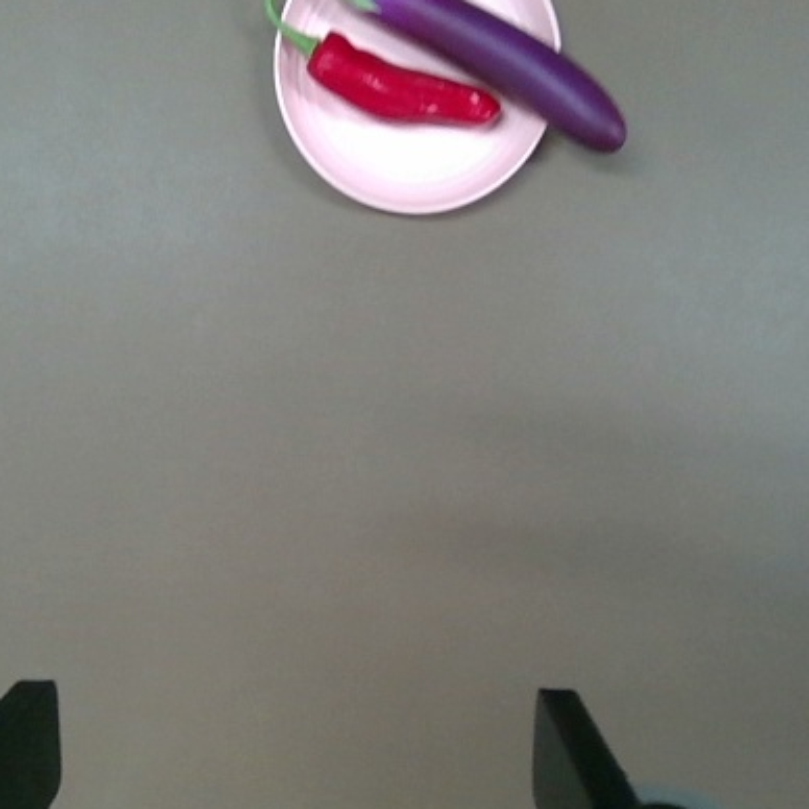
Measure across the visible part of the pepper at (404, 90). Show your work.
Physical size ≈ 14.7 cm
Opposite edges: (282, 32), (476, 124)
Apparent size = √((476 − 282)² + (124 − 32)²) = 215 px
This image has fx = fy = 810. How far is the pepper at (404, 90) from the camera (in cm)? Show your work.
Depth = focal length × physical size ÷ apparent size = 810 × 14.7 ÷ 215 = 55.4 cm
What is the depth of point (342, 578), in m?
0.643
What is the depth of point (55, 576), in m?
0.639
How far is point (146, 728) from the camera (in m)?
0.662
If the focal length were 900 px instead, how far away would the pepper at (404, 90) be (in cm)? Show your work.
Depth = focal length × physical size ÷ apparent size = 900 × 14.7 ÷ 215 = 61.5 cm
